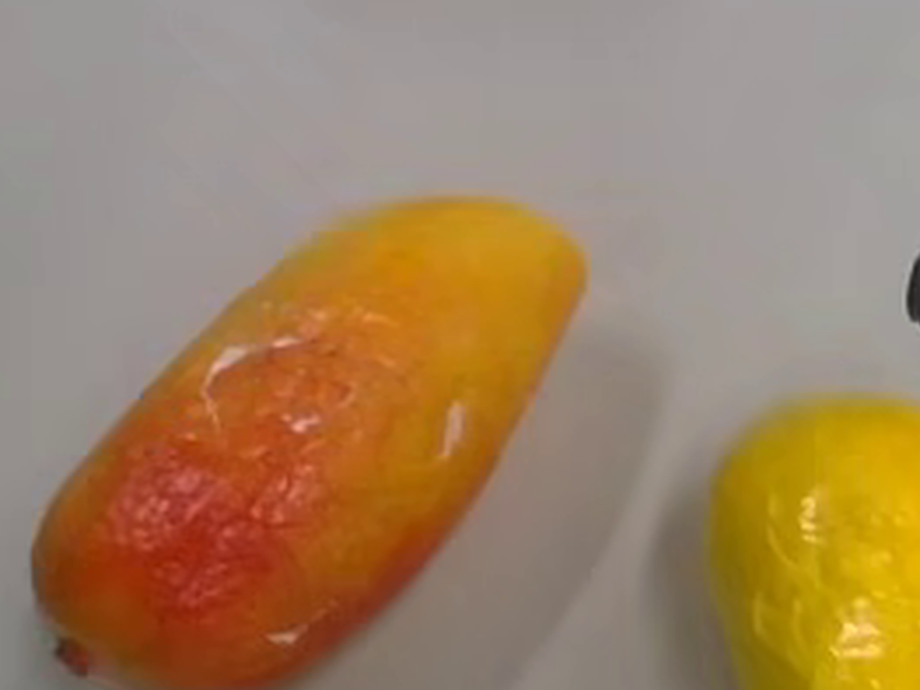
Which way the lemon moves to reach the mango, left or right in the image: left.
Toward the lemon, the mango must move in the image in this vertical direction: down.
